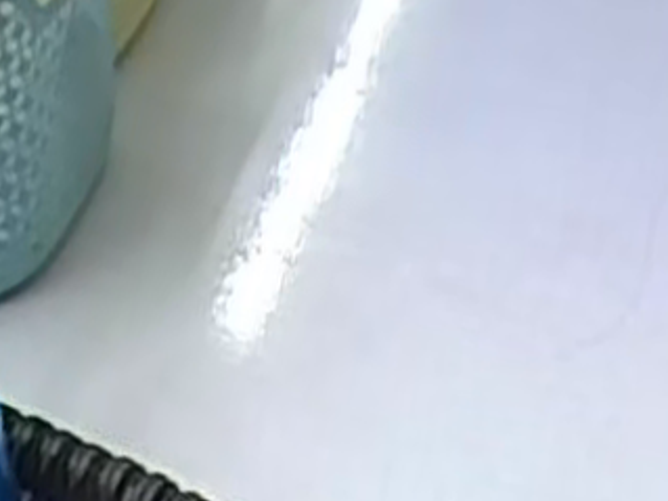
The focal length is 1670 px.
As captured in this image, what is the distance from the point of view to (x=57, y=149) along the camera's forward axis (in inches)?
15.59

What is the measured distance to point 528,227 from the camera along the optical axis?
16.03 inches

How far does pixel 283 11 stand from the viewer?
1.763ft

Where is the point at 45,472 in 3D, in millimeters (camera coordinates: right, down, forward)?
(-58, 45, 333)

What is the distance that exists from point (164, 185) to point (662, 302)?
0.136 meters

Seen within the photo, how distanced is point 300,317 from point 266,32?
160mm

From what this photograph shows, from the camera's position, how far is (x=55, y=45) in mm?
385

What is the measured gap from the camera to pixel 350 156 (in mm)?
448

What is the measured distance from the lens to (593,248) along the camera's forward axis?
16.06 inches

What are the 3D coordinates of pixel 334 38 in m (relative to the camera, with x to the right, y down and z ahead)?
(0.000, -0.065, 0.510)

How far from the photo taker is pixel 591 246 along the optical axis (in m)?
0.408

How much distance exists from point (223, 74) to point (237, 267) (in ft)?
0.334

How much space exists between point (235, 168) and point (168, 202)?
2.1cm

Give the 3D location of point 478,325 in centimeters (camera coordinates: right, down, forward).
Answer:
(3.3, 1.7, 38.5)

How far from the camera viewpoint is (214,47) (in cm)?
51.0

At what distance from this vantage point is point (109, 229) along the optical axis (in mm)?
426

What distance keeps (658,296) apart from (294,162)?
11.0cm

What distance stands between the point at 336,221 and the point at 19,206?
8.1cm
